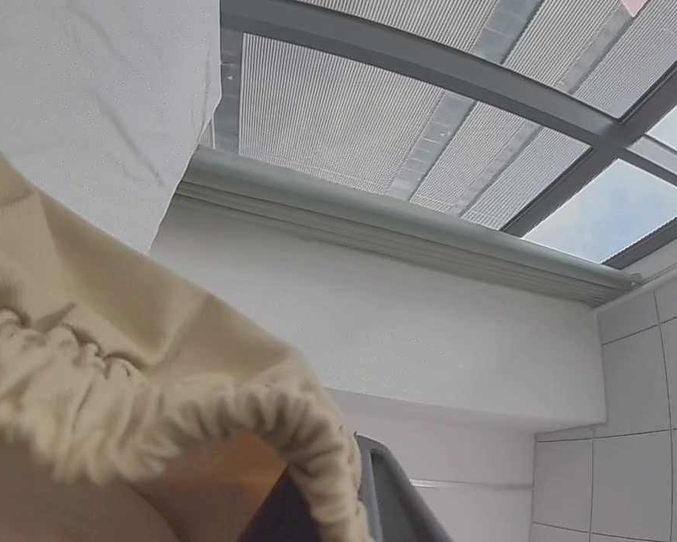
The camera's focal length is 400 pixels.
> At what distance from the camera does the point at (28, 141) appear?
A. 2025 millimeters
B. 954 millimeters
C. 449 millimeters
C
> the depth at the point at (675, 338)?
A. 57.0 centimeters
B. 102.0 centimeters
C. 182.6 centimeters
C
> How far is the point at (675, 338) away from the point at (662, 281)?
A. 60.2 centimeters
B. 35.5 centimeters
B
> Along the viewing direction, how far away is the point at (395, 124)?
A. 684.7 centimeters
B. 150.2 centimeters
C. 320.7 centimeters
B
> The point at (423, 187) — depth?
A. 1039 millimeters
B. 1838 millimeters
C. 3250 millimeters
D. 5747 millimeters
B
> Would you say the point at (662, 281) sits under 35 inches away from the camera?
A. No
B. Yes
A
